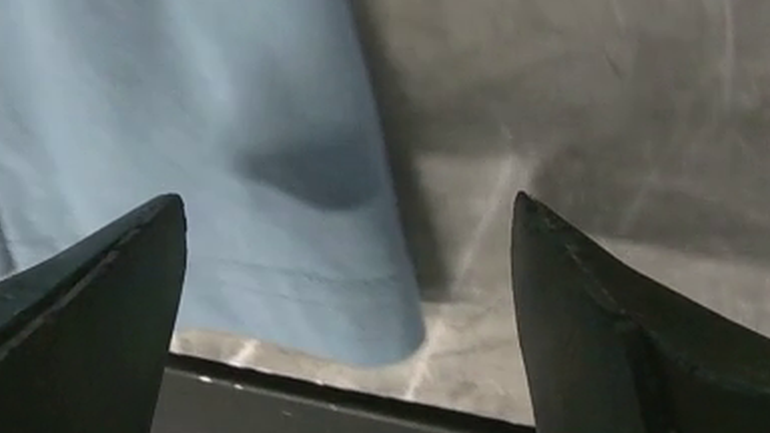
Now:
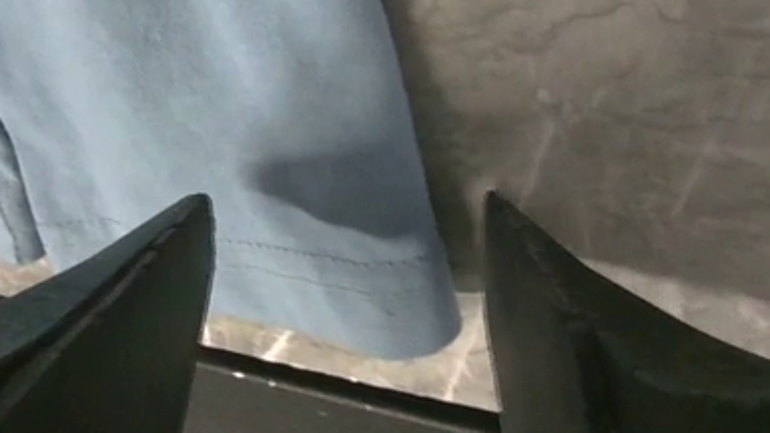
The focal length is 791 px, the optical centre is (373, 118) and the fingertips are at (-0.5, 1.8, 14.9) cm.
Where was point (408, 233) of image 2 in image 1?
[379, 253]
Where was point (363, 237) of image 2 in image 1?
[338, 257]
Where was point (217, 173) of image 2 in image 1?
[195, 197]
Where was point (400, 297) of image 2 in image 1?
[371, 311]
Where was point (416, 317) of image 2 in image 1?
[385, 328]
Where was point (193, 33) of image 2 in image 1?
[179, 72]
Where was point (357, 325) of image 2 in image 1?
[329, 335]
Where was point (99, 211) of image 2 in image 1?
[73, 229]
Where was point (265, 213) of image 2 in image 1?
[243, 235]
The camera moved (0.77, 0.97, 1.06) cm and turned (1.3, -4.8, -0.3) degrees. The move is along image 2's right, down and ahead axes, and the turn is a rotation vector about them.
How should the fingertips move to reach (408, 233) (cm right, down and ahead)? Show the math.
Match in image 1: (379, 253)
Lens distortion: small
Without the rotation = (379, 253) rotated by (-1.3, 4.8, 0.3) degrees = (445, 272)
Shift in y = 272 - 233 = 39 px
Pixels from centre = 272 - 118 = 154 px
Depth = (focal length * move down - pixels from centre * move ahead) / shift = (791 * 0.97 - 154 * 1.06) / 39 = (767.27 - 163.24) / 39 = 604.03 / 39 = 15.5 cm
Right of the camera = (x - centre x) * depth / focal length = (408 - 373) * 15.5 / 791 = 0.7 cm
Down from the camera = (y - centre y) * depth / focal length = (233 - 118) * 15.5 / 791 = 2.3 cm
Offset = (right, down, depth) - fingertips = (0.7, 2.3, 15.5) - (-0.5, 1.8, 14.9) = (1.2, 0.5, 0.6) cm
Is that point where the fingertips would close? yes
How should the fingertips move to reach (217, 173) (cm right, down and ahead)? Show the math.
Match in image 1: (195, 197)
Lens distortion: small
Without the rotation = (195, 197) rotated by (-1.3, 4.8, 0.3) degrees = (263, 213)
Shift in x = 263 - 217 = 46 px
Pixels from centre = 263 - 373 = -110 px
Depth = (focal length * move right - pixels from centre * move ahead) / shift = (791 * 0.77 - (-110) * 1.06) / 46 = (609.07 - (-116.6)) / 46 = 725.67 / 46 = 15.8 cm
Right of the camera = (x - centre x) * depth / focal length = (217 - 373) * 15.8 / 791 = -3.1 cm
Down from the camera = (y - centre y) * depth / focal length = (173 - 118) * 15.8 / 791 = 1.1 cm
Offset = (right, down, depth) - fingertips = (-3.1, 1.1, 15.8) - (-0.5, 1.8, 14.9) = (-2.6, -0.7, 0.9) cm
Is that point where the fingertips would close? maybe
